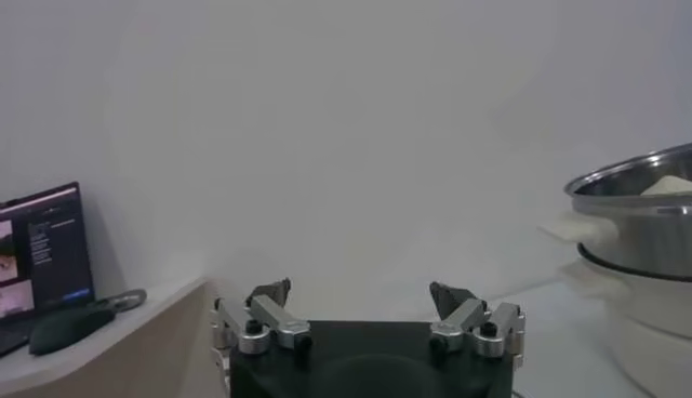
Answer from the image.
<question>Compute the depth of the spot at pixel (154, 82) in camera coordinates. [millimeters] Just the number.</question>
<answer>705</answer>
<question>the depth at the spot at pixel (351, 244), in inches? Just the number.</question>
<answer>27.8</answer>
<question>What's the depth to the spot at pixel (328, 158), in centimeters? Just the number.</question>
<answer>69.3</answer>
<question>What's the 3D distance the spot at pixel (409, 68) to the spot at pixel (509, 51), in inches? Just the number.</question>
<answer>7.3</answer>
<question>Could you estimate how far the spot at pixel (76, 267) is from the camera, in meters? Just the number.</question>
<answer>0.704</answer>
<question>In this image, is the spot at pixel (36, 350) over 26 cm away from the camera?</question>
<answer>Yes</answer>
